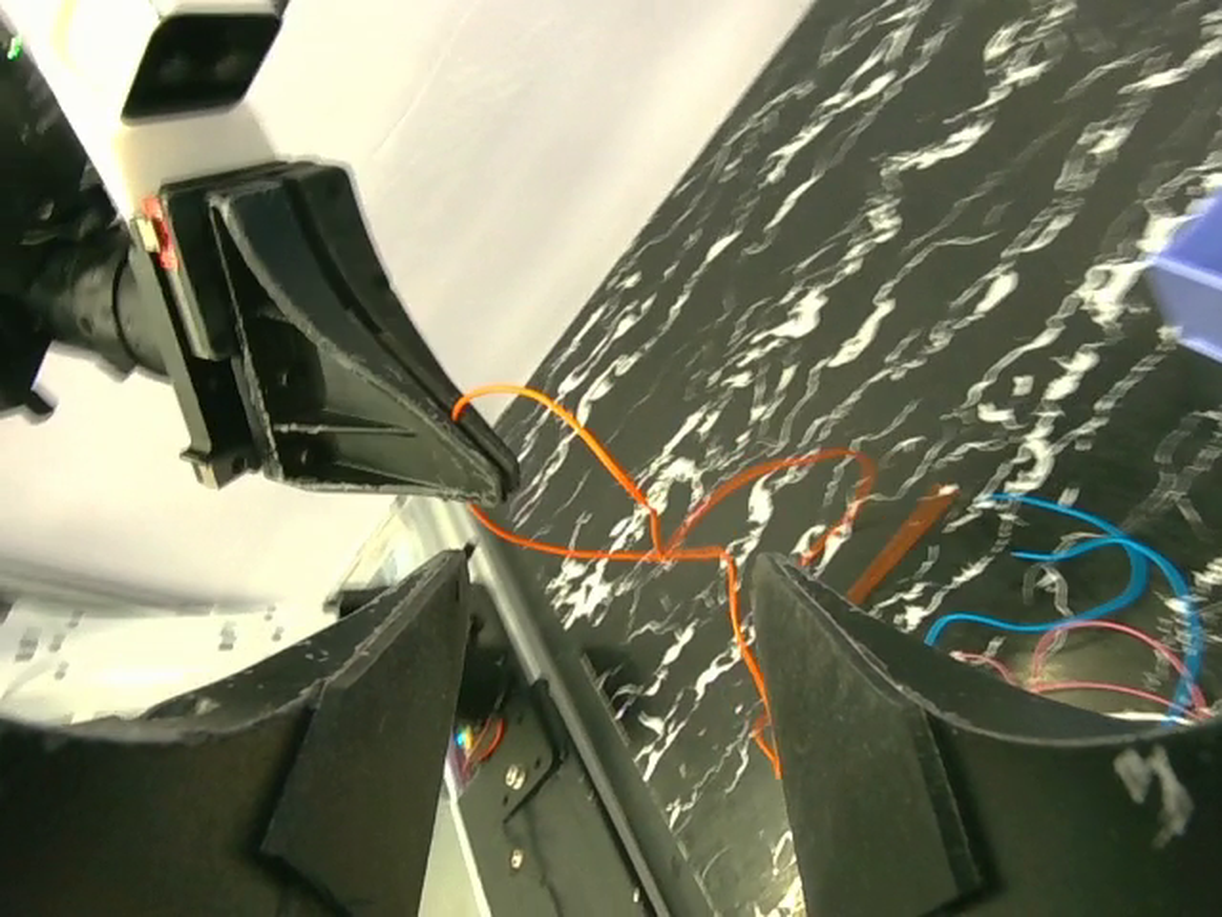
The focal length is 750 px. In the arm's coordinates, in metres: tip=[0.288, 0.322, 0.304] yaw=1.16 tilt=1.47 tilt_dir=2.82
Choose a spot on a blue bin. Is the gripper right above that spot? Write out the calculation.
Blue bin: at (1186, 272)
Spot straight below the gripper: (1046, 765)
Offset right in the image ≈ 0.124 m
Offset up in the image ≈ 0.159 m
Image right, in the arm's axes = (cos(yaw), sin(yaw)) = (cos(1.16), sin(1.16)) = (0.399, 0.917)
Image up, in the arm's axes = (-sin(yaw), cos(yaw)) = (-0.917, 0.399)
Move = offset right × image right + offset up × image up = 0.124 × (0.399, 0.917) + 0.159 × (-0.917, 0.399) = (-0.096, 0.177) m
Goal = tip + move = (0.288, 0.322) + (-0.096, 0.177) = (0.192, 0.499) m
Length of the move = √((-0.096)² + 0.177²) = 0.201 m
Lined up (within 0.02 m)? 0.201 ≥ 0.02, so no
